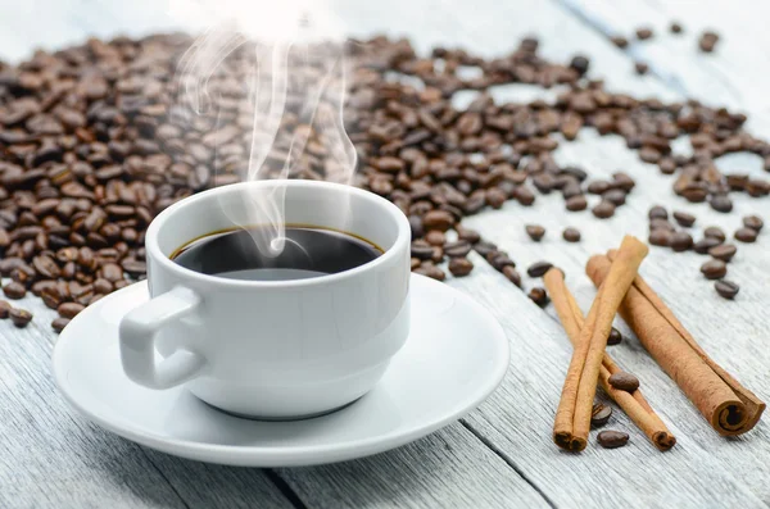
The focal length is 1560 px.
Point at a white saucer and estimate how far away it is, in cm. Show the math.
Pixel: (350, 432)
Edge pixels: (66, 398), (501, 378)
Size in pixels = sqrt((501 - 66)^2 + (398 - 378)^2) = 435 px
Actual size: about 14.0 cm
Depth = focal length * actual size / size in pixels = 1560 * 14.0 / 435 = 50.2 cm
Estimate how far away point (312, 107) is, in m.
0.794
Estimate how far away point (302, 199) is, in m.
0.531
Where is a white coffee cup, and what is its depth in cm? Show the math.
Pixel: (271, 317)
Edge pixels: (122, 340), (407, 281)
Size in pixels = sqrt((407 - 122)^2 + (340 - 281)^2) = 291 px
Actual size: about 9.0 cm
Depth = focal length * actual size / size in pixels = 1560 * 9.0 / 291 = 48.2 cm
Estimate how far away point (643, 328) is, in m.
0.579
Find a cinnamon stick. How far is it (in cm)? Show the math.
Pixel: (594, 349)
Edge pixels: (561, 446), (630, 236)
Size in pixels = sqrt((630 - 561)^2 + (446 - 236)^2) = 221 px
Actual size: about 7.9 cm
Depth = focal length * actual size / size in pixels = 1560 * 7.9 / 221 = 55.8 cm
